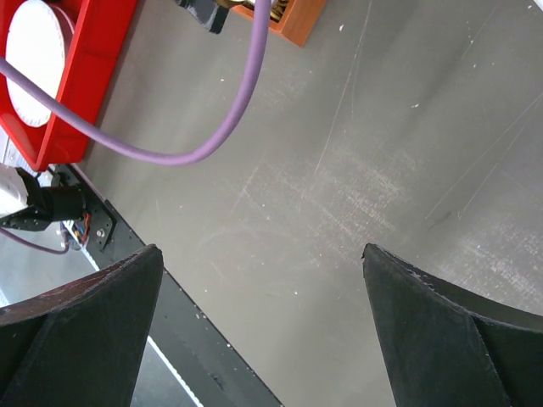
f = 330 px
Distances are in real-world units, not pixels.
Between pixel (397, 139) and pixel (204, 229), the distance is 27.4 centimetres.
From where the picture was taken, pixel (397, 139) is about 32.2 centimetres away.
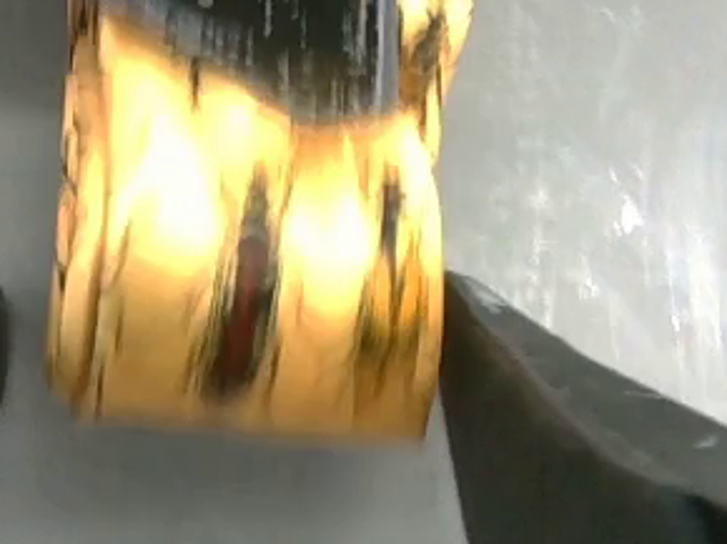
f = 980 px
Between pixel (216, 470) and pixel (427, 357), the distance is 5.0 centimetres.
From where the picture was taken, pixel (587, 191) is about 15.5 centimetres away.
